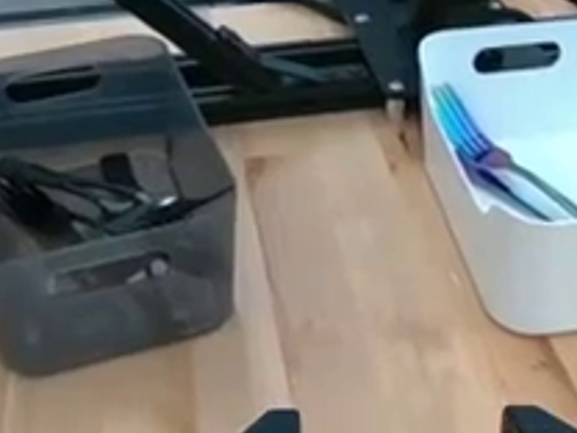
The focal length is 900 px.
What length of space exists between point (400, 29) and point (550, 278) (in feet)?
0.98

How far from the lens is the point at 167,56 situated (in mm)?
543

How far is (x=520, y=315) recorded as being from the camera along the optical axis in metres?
0.46

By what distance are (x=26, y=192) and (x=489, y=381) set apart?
0.991 ft

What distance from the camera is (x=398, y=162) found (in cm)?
59.3

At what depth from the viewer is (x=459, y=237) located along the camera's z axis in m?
0.51

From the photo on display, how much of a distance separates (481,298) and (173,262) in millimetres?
167

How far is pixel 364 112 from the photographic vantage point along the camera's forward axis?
64.4 centimetres

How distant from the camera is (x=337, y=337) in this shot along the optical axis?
1.538ft

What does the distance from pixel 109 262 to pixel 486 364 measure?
0.633 feet

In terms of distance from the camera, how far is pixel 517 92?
58.3 cm

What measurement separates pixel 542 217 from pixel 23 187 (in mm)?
313

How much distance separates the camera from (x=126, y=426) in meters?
0.43

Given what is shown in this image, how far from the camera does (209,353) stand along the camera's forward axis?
462 mm

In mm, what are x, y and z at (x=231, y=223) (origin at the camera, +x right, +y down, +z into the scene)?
(-27, 4, 439)

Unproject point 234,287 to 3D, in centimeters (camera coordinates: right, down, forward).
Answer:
(-2.9, 4.0, 50.2)

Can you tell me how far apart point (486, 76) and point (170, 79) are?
0.20 metres

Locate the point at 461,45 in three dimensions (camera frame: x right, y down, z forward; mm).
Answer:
(108, -105, 563)
